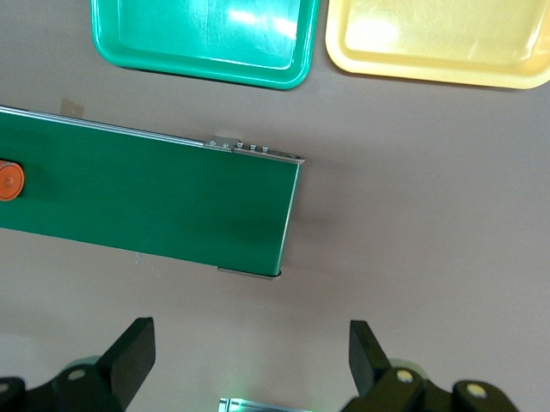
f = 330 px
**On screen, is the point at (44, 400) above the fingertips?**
No.

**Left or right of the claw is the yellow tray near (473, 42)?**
Right.

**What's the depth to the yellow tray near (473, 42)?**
38.0 centimeters.

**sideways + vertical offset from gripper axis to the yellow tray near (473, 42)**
Right 23.9 centimeters, then up 22.4 centimeters.

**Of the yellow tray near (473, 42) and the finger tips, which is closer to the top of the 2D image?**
The yellow tray near (473, 42).

